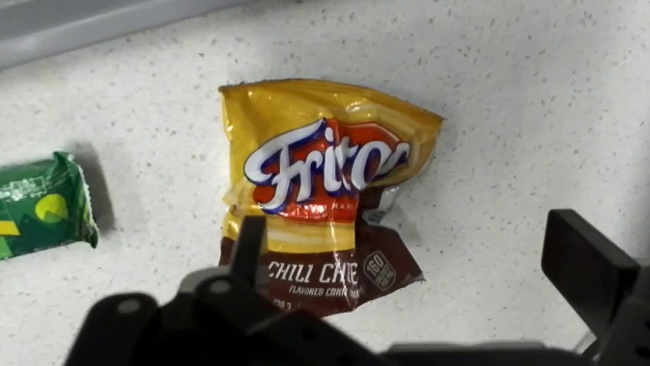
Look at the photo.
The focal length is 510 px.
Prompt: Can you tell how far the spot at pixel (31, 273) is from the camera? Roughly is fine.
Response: That's 270mm.

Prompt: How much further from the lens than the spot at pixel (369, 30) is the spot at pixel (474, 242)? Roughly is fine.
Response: 88mm farther.

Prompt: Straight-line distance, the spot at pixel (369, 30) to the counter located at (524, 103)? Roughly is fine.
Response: I get 105mm.

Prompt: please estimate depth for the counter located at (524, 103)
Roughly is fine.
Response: Roughly 292mm from the viewpoint.

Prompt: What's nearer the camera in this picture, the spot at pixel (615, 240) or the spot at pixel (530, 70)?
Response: The closer one is the spot at pixel (530, 70).

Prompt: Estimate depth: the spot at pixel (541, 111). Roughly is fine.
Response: It's roughly 297mm from the lens.

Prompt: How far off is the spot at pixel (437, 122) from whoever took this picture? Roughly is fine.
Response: That's 276mm.

